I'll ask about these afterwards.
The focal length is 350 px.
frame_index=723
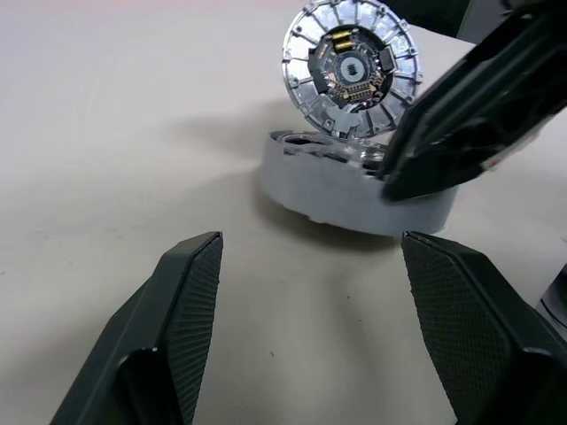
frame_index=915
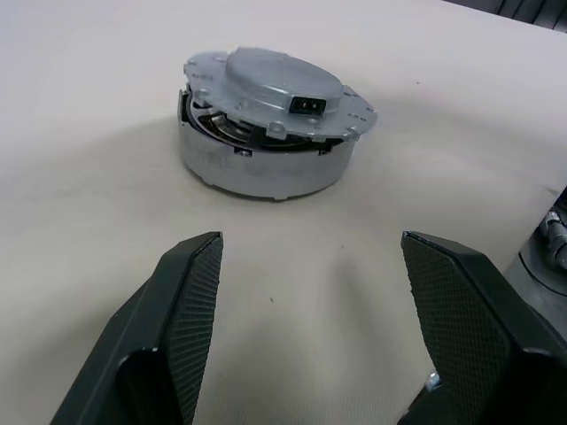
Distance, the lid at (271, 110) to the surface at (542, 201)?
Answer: 157 mm
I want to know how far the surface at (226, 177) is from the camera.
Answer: 152 mm
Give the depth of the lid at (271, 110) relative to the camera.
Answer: 146 mm
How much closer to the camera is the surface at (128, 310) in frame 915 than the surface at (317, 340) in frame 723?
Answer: 53 mm
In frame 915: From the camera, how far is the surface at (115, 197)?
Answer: 146 mm
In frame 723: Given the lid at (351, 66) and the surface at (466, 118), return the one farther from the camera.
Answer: The lid at (351, 66)
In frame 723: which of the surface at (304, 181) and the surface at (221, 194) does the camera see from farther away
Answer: The surface at (221, 194)
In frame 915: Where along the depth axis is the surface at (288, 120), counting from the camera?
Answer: 143 mm
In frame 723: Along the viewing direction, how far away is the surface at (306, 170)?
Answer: 136 mm
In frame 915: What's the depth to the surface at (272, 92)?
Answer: 143 mm
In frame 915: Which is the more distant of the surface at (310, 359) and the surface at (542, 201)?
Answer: The surface at (542, 201)
